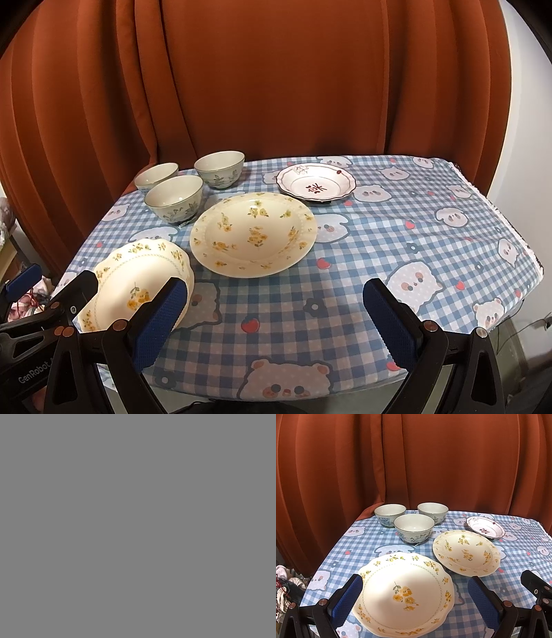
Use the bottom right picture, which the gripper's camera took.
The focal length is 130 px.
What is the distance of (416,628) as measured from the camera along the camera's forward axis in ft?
0.536

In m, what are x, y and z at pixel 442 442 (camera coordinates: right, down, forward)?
(0.127, -0.378, 0.473)

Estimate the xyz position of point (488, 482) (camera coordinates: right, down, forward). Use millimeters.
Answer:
(382, -235, 556)

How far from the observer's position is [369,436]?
0.486 m

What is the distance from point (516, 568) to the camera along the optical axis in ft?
0.956

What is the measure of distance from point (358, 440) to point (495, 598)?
722 millimetres

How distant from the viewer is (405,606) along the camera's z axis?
0.703 feet

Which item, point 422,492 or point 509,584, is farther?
point 422,492

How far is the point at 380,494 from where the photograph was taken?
0.560 m

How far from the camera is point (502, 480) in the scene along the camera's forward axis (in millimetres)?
531

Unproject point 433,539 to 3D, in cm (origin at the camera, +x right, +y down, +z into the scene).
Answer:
(6.5, 4.7, 42.8)

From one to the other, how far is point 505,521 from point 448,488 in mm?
377

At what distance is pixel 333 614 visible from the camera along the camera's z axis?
5.3cm

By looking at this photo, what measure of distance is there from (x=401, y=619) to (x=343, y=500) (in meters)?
0.575

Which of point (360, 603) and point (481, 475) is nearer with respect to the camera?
point (360, 603)

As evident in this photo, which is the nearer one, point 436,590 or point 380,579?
point 436,590

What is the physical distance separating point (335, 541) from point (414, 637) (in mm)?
714

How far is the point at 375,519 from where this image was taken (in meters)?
0.563

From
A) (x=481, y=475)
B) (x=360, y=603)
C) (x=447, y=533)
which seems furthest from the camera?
(x=481, y=475)

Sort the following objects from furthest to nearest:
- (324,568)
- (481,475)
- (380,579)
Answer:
(481,475)
(324,568)
(380,579)

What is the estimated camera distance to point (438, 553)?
0.319 m

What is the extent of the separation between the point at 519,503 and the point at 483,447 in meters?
0.420

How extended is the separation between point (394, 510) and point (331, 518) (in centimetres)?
37.6
